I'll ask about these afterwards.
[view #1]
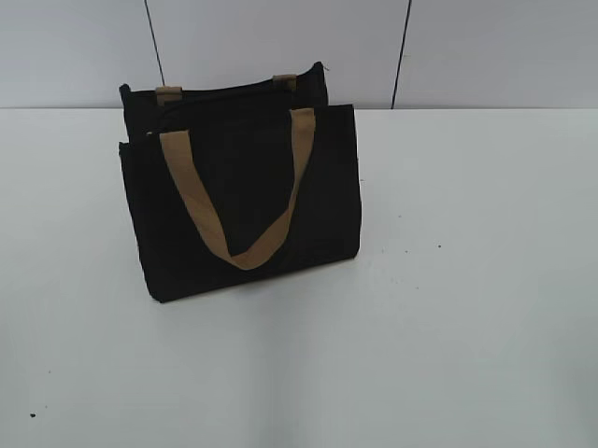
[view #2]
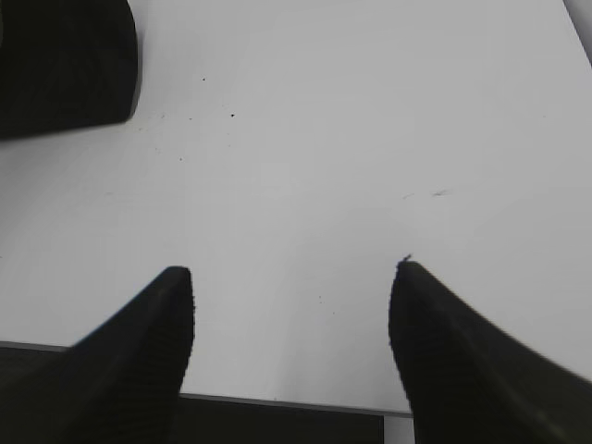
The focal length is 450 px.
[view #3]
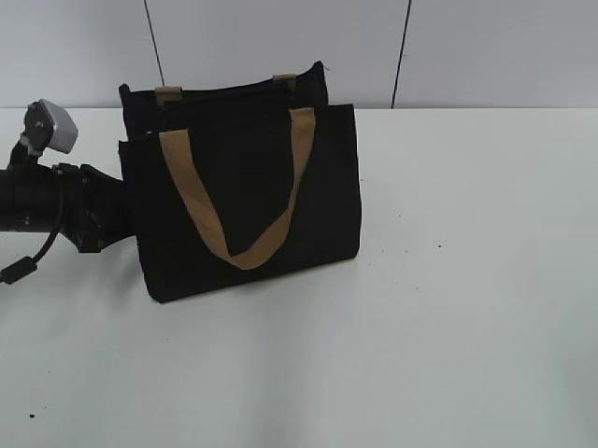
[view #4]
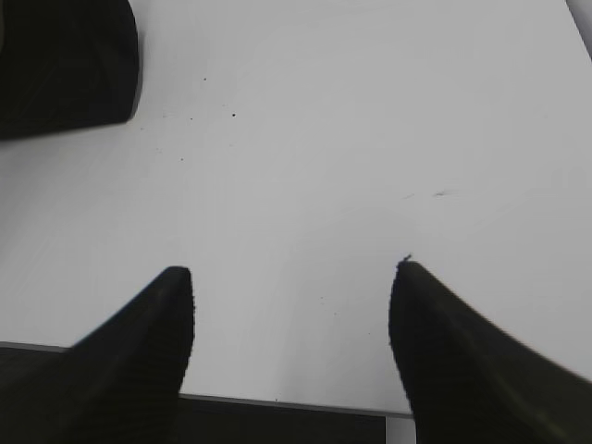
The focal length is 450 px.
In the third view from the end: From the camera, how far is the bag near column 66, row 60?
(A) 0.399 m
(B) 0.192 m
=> A
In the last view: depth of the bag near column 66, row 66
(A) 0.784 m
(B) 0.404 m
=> B
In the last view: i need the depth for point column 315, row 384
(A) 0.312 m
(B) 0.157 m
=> A
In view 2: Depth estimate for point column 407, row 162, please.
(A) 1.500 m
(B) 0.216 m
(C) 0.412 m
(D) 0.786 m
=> C
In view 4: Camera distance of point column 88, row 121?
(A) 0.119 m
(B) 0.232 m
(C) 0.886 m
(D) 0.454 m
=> D
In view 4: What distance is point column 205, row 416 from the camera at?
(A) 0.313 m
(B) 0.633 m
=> A
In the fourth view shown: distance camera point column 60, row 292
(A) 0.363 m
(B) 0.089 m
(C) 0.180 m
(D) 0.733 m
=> A
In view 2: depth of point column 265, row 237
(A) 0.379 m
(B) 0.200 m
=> A
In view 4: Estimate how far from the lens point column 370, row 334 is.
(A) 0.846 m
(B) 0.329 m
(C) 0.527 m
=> B
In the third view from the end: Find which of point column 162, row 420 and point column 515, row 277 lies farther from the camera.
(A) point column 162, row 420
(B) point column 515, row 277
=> B
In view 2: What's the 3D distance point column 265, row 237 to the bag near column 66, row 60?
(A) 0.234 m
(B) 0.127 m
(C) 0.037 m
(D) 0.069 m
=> A
